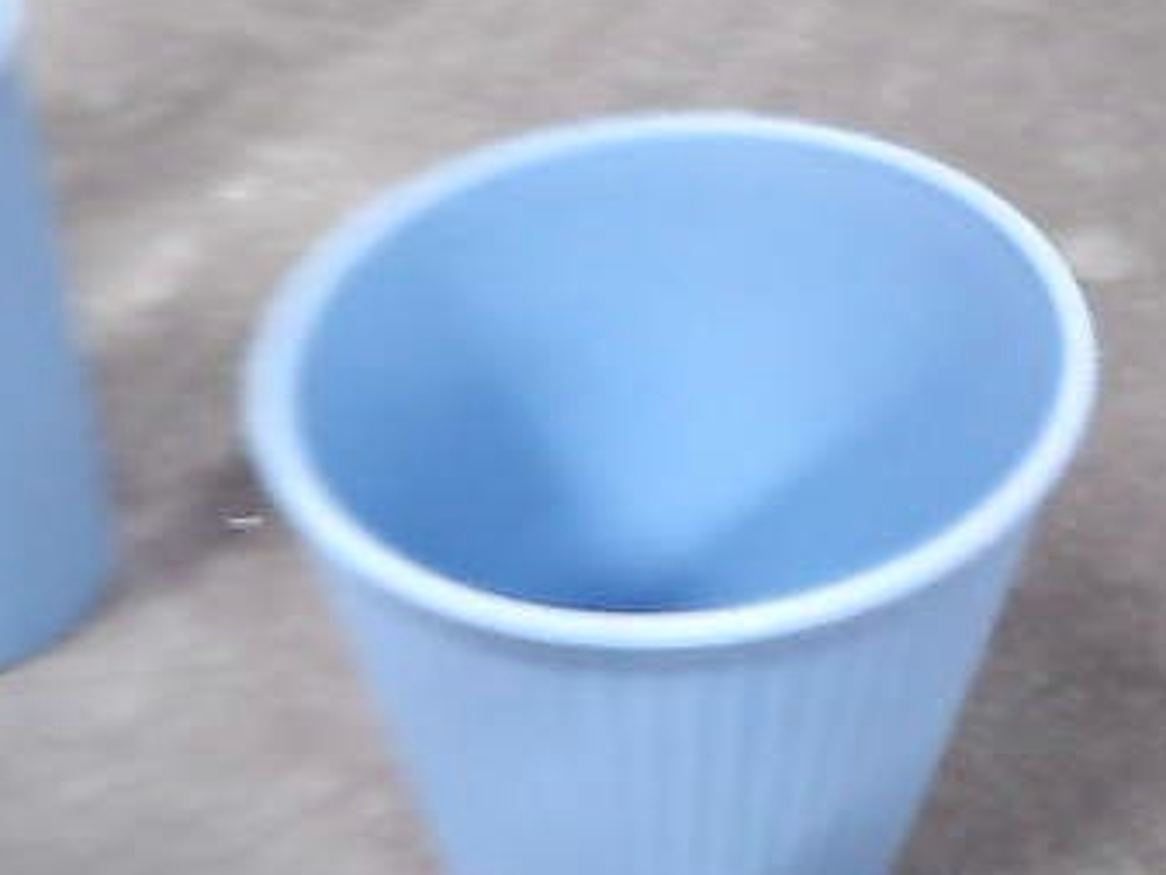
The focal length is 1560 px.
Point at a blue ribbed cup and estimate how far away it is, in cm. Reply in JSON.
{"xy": [669, 427], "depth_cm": 20.9}
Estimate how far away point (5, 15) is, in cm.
23.0
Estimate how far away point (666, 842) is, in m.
0.167
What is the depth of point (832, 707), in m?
0.148
